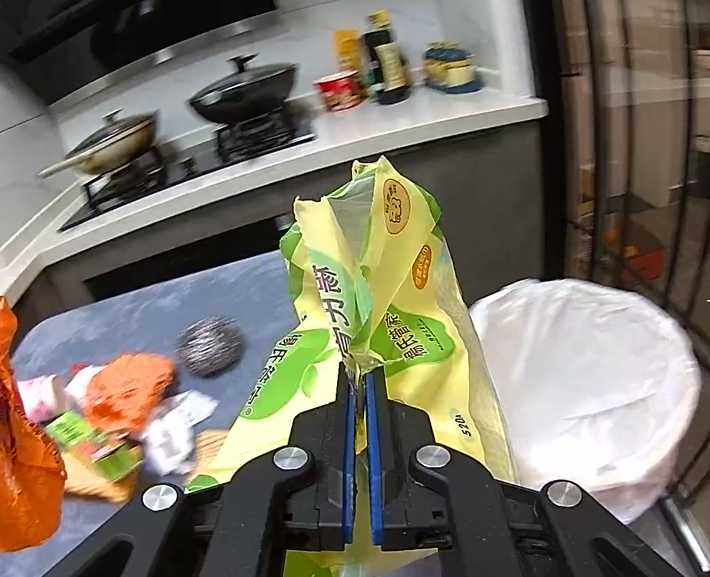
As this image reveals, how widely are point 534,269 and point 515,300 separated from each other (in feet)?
2.557

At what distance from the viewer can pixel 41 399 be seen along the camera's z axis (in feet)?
1.333

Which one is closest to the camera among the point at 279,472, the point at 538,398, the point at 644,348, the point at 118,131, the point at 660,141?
the point at 279,472

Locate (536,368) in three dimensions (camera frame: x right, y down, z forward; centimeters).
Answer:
(23.1, 10.3, 49.5)

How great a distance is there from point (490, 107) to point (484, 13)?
30.5cm

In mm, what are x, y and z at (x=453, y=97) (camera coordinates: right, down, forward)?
(271, -526, 1053)

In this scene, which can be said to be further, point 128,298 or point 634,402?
point 128,298

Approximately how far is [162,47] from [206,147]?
386mm

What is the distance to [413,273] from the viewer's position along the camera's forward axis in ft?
0.496

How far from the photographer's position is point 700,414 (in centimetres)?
61.2

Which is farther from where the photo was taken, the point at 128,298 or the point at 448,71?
the point at 448,71

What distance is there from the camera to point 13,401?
6.92 inches

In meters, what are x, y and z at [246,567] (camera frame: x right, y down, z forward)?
(-0.016, 0.042, 0.052)

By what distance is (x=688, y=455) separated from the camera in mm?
651

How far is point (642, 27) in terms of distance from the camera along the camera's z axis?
488mm

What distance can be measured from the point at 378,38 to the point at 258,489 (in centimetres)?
117.6

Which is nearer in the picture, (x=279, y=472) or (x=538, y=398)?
(x=279, y=472)

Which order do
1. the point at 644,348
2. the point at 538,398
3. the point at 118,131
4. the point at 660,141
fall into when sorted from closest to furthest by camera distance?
1. the point at 644,348
2. the point at 538,398
3. the point at 660,141
4. the point at 118,131

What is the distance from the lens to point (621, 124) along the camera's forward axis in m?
0.668

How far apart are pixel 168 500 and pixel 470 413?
89 millimetres

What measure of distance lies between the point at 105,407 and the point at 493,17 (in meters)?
1.124

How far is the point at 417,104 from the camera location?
1.039 m

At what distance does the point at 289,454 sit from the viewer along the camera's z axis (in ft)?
0.261
